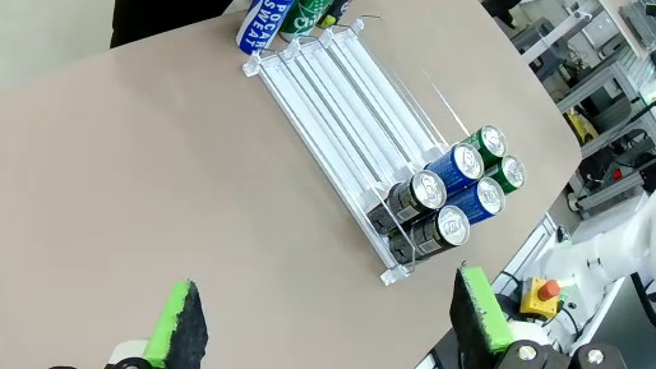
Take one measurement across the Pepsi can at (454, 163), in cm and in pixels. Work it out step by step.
Actual size ~ 5.0 cm
Opposite edges: (446, 153), (470, 183)
Apparent size = sqrt((470 - 446)**2 + (183 - 153)**2) = 38 px
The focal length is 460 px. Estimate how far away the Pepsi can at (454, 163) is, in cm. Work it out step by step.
Distance = focal length * actual size / apparent size = 460 * 5.0 / 38 = 60.5 cm
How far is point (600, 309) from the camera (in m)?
0.923
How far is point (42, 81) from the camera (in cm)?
54.6
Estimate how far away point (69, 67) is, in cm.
56.9
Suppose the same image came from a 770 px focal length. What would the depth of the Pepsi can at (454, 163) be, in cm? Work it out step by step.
Distance = focal length * actual size / apparent size = 770 * 5.0 / 38 = 101.3 cm
